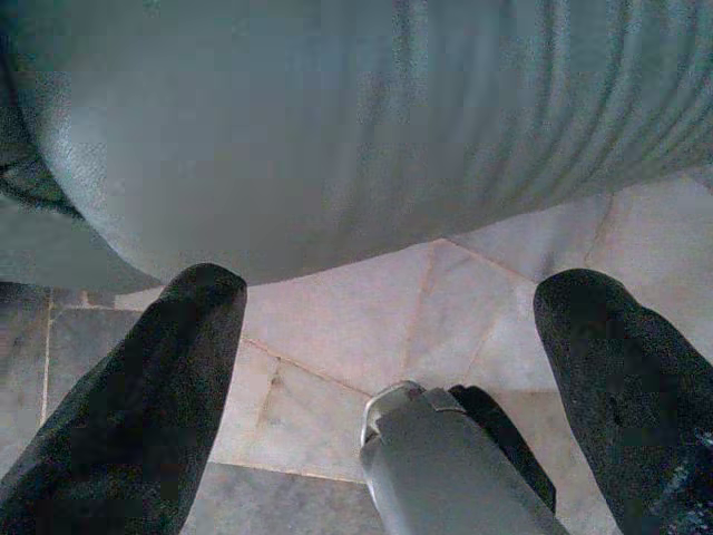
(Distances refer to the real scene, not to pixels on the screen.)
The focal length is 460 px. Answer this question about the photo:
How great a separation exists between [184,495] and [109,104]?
0.12 m

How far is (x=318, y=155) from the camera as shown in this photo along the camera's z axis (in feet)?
0.54

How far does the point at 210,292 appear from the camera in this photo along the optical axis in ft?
0.28

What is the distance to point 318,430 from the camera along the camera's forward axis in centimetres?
59.0

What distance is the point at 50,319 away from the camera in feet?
2.02

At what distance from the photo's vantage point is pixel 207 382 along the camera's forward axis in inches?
3.02

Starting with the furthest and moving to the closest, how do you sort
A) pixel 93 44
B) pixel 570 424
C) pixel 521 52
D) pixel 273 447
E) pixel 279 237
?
pixel 273 447 → pixel 279 237 → pixel 521 52 → pixel 93 44 → pixel 570 424

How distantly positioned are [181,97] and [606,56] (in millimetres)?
156

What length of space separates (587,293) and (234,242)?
0.461 feet

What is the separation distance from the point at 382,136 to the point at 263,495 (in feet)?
1.79

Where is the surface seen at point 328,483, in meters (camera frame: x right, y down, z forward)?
(-0.044, 0.278, 0.580)

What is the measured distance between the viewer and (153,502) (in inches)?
2.36

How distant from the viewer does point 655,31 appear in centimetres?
17.3

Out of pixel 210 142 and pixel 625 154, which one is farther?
pixel 625 154

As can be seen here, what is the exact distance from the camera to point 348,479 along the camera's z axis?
581 mm

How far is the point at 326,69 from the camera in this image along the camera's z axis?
0.492ft

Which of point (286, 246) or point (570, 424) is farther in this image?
point (286, 246)

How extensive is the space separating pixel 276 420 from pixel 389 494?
37.4 cm

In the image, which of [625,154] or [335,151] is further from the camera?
[625,154]

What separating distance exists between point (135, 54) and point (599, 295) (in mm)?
145

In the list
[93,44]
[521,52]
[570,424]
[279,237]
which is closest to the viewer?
[570,424]

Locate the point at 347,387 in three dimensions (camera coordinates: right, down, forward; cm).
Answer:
(-2.1, 15.9, 59.8)

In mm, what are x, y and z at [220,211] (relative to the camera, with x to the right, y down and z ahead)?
(-54, -21, 173)
